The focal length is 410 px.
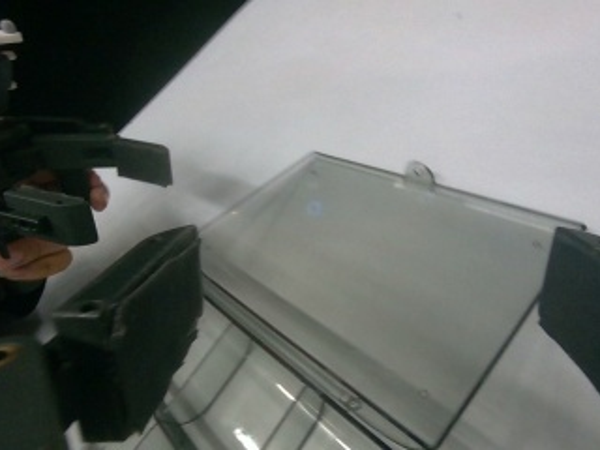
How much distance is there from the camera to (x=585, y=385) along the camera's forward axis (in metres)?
0.143

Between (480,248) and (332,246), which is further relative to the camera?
(332,246)

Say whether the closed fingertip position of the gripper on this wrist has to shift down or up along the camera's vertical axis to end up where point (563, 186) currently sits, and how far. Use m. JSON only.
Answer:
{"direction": "up", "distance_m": 0.025}

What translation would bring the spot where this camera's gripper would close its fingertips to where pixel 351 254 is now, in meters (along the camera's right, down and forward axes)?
(0.013, 0.010, 0.121)

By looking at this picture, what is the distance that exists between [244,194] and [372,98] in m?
0.122

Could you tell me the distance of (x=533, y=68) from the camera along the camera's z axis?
0.245 meters

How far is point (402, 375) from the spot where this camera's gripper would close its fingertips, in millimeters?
95

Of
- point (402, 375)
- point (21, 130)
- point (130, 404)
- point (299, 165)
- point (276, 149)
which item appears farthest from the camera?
point (276, 149)

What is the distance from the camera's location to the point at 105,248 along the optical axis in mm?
372

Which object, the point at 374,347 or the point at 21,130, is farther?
the point at 21,130

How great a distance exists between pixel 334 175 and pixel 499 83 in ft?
0.399

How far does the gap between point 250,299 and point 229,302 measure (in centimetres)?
5.7

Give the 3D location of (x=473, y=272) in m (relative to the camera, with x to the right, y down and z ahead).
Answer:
(0.083, 0.023, 0.190)

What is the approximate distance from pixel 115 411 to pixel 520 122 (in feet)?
0.789

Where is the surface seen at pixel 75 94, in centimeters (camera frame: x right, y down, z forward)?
(-30.2, -17.7, 57.1)

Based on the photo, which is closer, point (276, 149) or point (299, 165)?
point (299, 165)

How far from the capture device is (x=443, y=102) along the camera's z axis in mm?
266

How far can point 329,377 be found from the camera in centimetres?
14.9

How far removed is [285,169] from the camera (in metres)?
0.309

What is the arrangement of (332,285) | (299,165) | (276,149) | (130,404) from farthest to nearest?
(276,149)
(299,165)
(332,285)
(130,404)

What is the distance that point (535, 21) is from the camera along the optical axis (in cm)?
26.8

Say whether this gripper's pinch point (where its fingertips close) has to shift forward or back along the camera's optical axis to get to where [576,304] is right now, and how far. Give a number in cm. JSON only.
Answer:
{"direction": "back", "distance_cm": 3.6}

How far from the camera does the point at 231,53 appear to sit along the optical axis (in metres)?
0.493

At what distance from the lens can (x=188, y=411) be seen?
22.7 centimetres

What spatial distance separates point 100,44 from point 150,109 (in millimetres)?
133

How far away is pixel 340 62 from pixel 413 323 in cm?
25.7

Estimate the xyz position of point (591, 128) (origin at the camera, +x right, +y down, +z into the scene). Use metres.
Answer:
(0.152, -0.050, 0.200)
